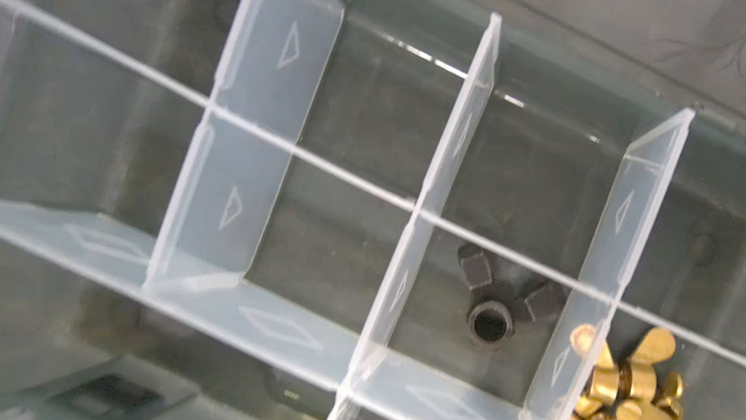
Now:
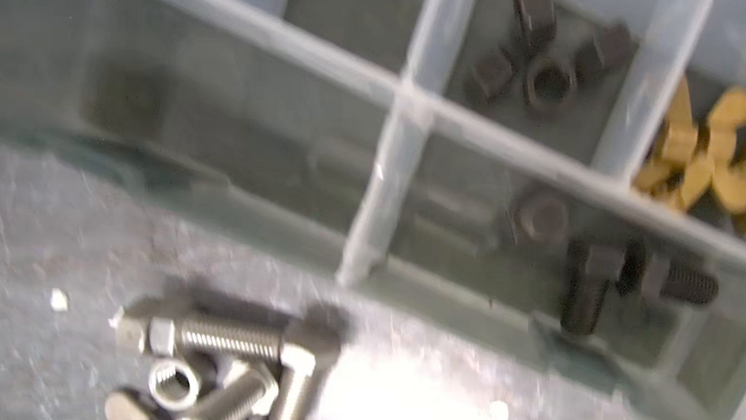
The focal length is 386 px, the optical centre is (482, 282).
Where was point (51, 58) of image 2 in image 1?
[48, 280]
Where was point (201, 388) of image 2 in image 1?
out of view
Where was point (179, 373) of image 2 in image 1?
out of view
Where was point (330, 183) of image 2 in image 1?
[293, 394]
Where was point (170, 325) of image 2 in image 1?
out of view
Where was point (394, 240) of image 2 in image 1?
out of view
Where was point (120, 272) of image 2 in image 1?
out of view
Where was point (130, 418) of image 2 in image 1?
out of view
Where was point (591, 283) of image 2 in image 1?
out of view
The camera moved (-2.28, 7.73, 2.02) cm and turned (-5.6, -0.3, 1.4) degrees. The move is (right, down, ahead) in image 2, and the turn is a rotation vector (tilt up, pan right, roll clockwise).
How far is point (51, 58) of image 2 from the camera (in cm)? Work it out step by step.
In image 1: (48, 280)
Lens distortion: small, but non-square pixels can throw off triangulation
Depth: about 16.7 cm
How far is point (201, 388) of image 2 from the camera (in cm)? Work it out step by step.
In image 1: out of view, so can't triangulate
Depth: about 18.3 cm
